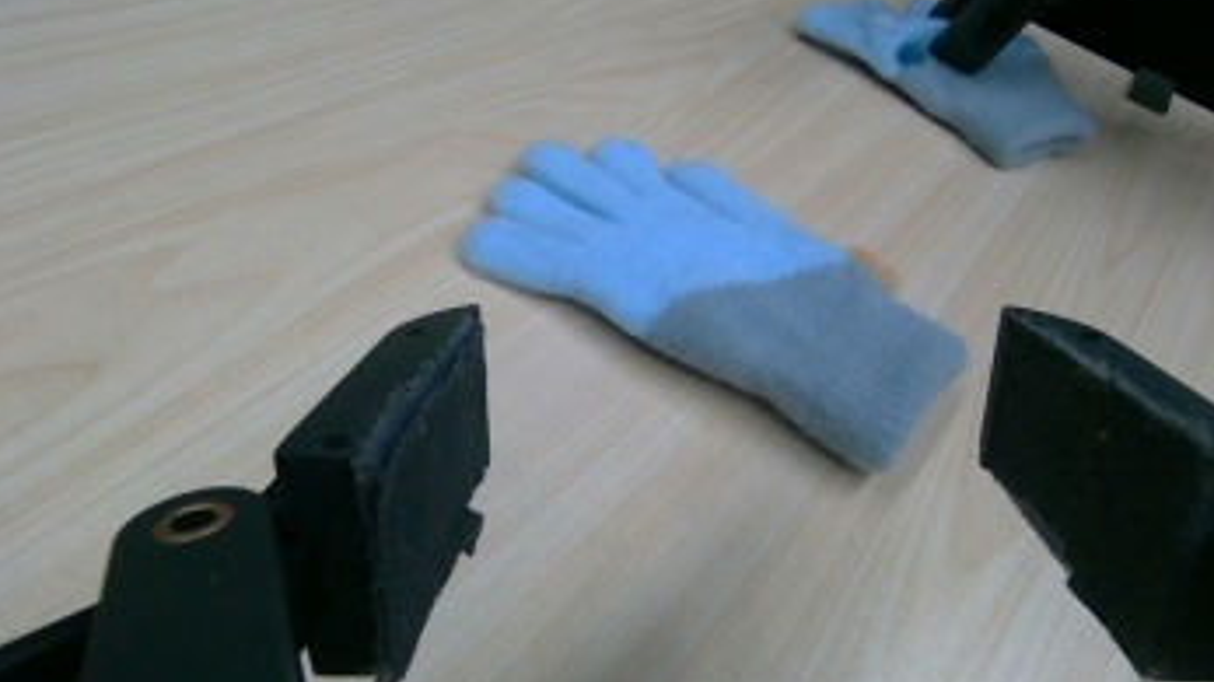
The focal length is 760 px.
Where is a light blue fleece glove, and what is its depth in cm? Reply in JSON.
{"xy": [617, 232], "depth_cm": 20.6}
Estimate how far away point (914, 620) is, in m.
0.157
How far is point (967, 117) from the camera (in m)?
0.306
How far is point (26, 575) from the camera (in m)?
0.127
